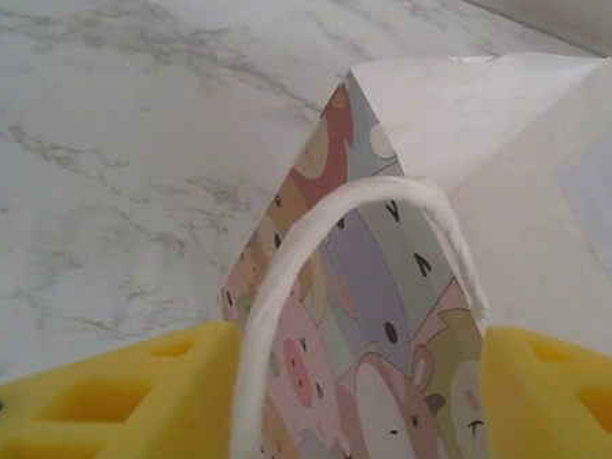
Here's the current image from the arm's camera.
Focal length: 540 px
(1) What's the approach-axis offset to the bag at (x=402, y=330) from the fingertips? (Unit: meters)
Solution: 0.042 metres forward.
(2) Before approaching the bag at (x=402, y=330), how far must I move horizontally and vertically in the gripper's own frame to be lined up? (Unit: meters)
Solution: It's 0.010 metres to the right and 0.035 metres down.
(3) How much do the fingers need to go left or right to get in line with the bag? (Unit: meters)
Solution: 0.010 metres to the right, more or less.
